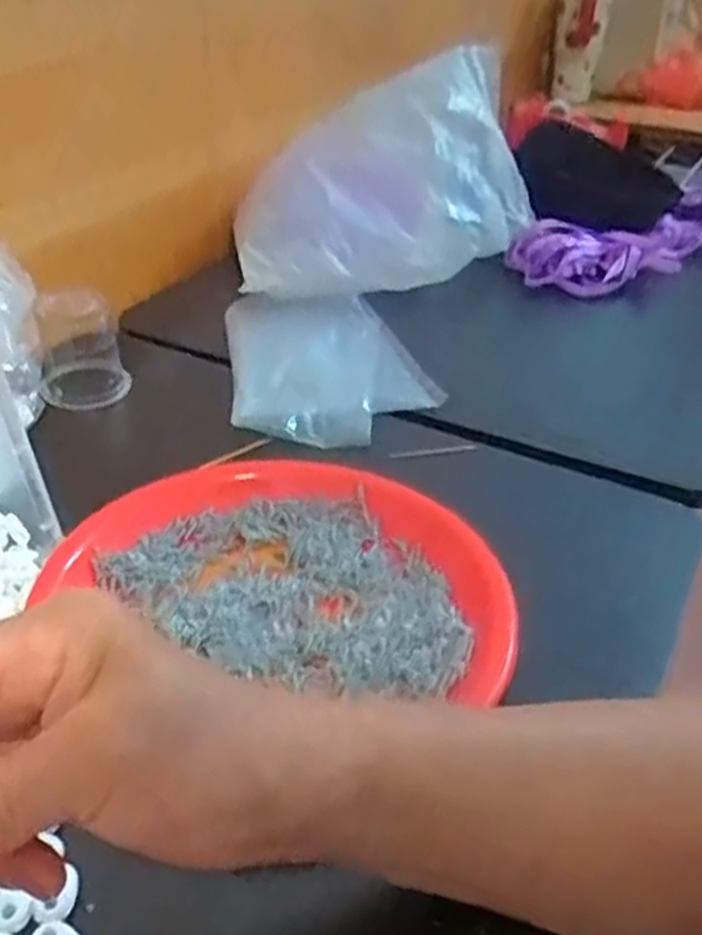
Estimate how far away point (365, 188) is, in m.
0.69
